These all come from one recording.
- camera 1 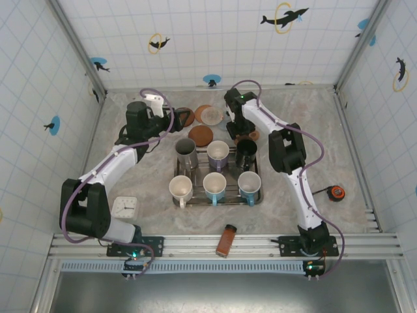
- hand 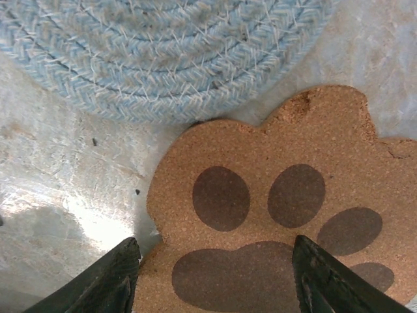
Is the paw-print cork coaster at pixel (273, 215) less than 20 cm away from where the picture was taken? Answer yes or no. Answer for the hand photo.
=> Yes
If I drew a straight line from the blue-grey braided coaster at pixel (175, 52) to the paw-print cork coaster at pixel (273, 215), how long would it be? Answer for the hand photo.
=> 6.3 cm
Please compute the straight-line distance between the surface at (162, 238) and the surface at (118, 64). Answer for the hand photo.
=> 6.1 cm
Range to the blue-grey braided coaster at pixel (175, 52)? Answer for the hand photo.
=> 7.3 cm
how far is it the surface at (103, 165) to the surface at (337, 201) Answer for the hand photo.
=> 8.4 cm
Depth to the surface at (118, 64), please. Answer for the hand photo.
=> 7.3 cm
